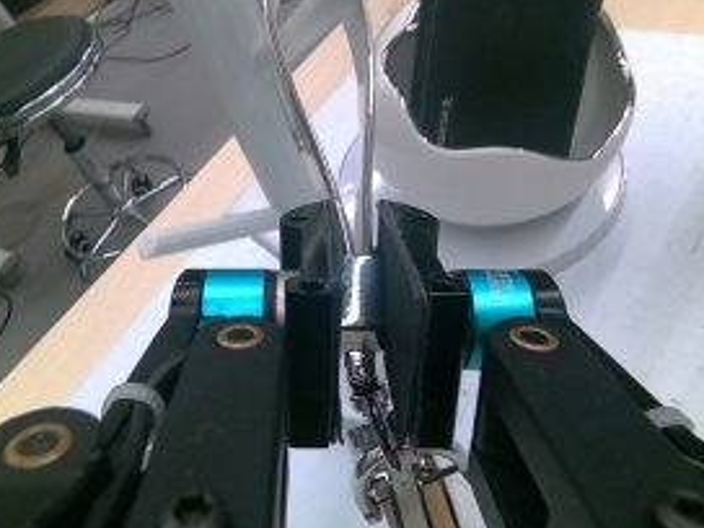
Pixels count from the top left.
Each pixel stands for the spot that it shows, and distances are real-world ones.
I want to know how far the spot at pixel (547, 185) is from the spot at pixel (29, 322).
About 131.9 centimeters
Does the gap between the lens and the spot at pixel (544, 68) exceed 10 centimeters? Return a boolean.
True
Tell me the distance from the viewpoint to the spot at pixel (29, 322).
About 125.7 centimeters
Is the spot at pixel (146, 19) further away from the camera than the spot at pixel (86, 306)? Return a boolean.
True
How far do you reckon the spot at pixel (247, 392) is from the spot at pixel (544, 68)?
About 25.8 centimeters
